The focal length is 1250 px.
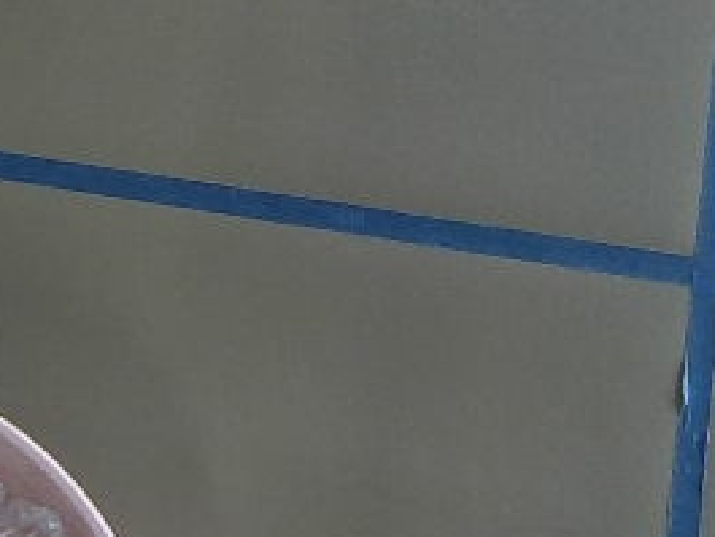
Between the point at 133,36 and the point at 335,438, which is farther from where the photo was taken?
the point at 133,36

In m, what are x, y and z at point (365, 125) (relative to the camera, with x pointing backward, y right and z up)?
(-0.429, 0.003, 0.049)

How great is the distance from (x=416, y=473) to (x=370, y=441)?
0.059ft

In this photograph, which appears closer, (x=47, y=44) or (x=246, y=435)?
(x=246, y=435)

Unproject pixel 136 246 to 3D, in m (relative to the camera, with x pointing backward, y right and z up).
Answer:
(-0.422, -0.075, 0.007)

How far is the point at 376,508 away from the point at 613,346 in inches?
3.67

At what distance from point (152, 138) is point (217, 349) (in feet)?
0.25

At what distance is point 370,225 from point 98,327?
0.10 metres

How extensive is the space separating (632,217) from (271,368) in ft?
0.43

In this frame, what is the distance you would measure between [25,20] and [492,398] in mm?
210

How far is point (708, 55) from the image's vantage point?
1.410 feet

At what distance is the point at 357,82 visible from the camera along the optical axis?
43.2cm

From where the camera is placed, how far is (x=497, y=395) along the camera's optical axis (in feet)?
1.34

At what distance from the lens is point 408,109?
1.408 ft

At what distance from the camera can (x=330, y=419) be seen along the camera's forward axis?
1.340 feet

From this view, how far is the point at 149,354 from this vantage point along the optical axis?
415 mm

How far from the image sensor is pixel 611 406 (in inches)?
16.00

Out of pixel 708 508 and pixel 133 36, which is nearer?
pixel 708 508

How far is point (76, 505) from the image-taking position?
316 mm

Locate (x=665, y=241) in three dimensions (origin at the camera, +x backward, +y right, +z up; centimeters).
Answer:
(-41.7, 10.3, 0.9)

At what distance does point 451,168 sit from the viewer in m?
0.42
